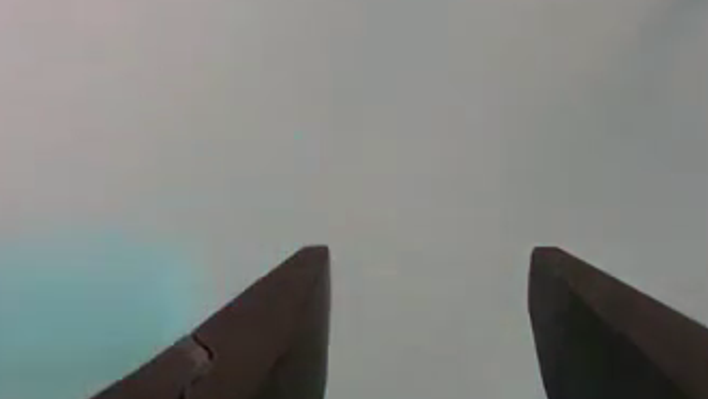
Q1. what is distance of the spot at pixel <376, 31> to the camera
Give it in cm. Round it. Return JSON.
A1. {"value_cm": 36}

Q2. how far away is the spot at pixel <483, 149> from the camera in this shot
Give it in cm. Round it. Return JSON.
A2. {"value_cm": 32}

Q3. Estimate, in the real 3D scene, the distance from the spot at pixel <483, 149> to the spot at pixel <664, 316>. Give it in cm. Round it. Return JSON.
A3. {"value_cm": 24}

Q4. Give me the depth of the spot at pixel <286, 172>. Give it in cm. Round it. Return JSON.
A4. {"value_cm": 31}

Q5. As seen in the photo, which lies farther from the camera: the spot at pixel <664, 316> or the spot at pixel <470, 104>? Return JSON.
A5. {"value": "spot at pixel <470, 104>"}

